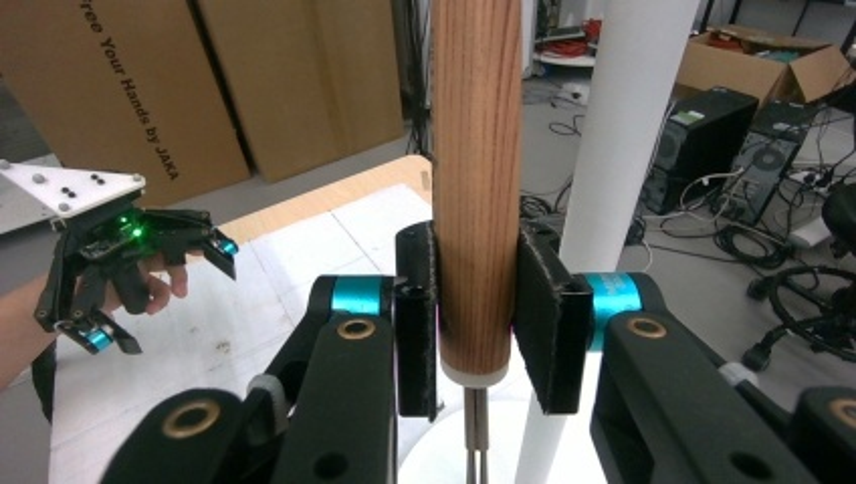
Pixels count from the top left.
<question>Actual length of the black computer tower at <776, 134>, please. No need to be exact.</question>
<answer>42 centimetres</answer>
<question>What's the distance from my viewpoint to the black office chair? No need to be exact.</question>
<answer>115 centimetres</answer>
